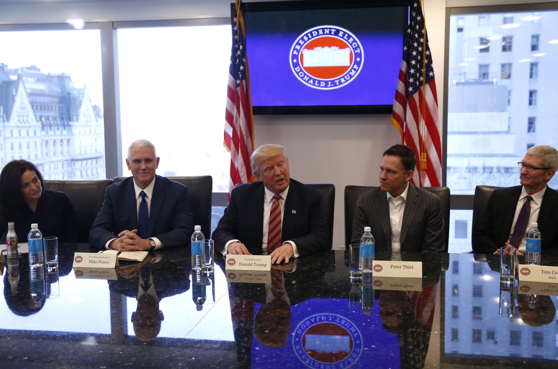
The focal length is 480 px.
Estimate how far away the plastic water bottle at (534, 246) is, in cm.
212.1
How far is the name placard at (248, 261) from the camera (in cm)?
214.5
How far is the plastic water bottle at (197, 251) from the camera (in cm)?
210.9
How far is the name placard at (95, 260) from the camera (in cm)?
224.6
